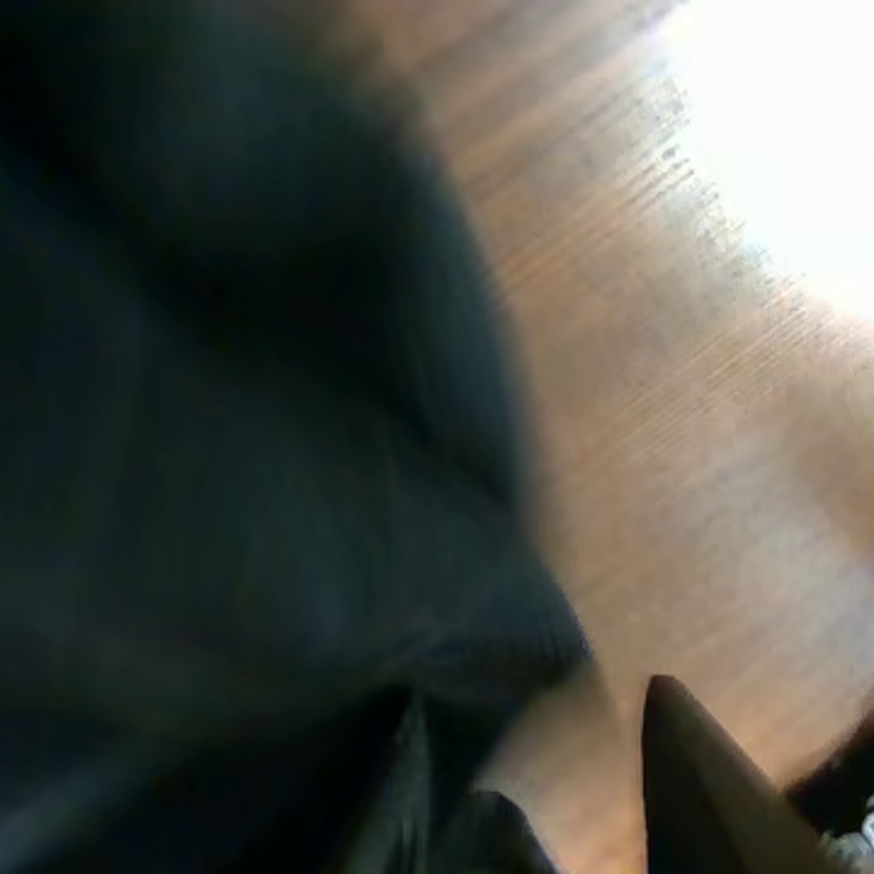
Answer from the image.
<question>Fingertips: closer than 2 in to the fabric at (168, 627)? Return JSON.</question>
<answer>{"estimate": false}</answer>
